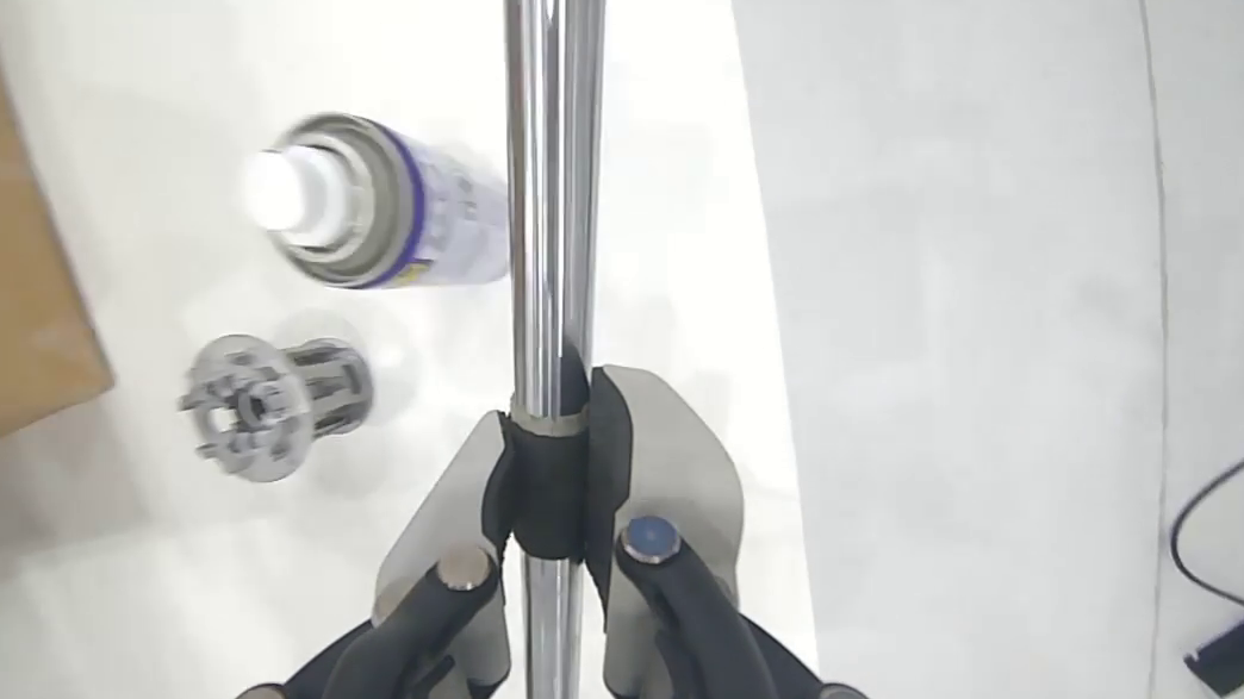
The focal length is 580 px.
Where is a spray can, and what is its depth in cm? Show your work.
Pixel: (360, 204)
Opposite edges: (375, 123), (375, 287)
Apparent span = 287 - 123 = 164 px
Actual span: about 4.2 cm
Distance from the camera = focal length * actual span / apparent span = 580 * 4.2 / 164 = 14.9 cm
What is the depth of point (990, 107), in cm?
68.3
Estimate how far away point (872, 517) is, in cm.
81.2
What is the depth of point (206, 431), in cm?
22.8
